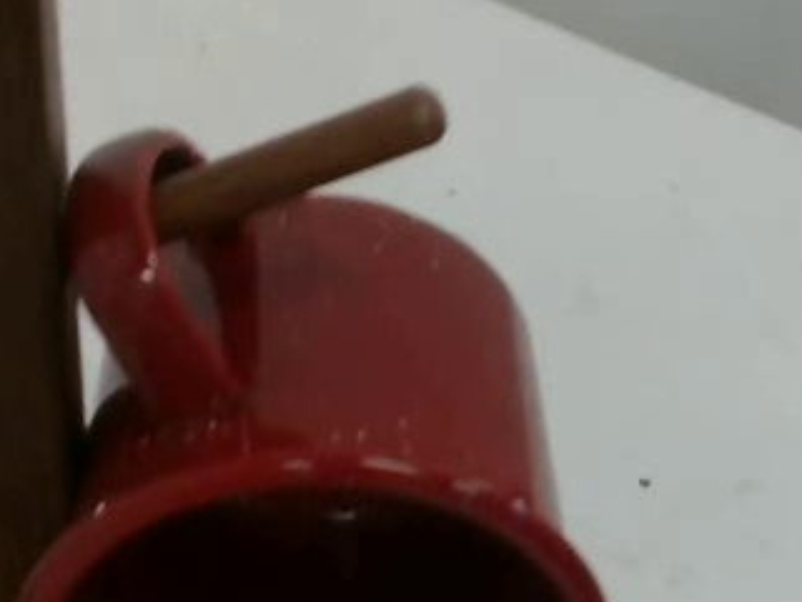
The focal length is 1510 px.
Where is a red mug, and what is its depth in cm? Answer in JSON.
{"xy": [322, 472], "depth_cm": 22.7}
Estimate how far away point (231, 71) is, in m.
0.52
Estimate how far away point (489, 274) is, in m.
0.29
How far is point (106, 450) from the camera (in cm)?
24.6
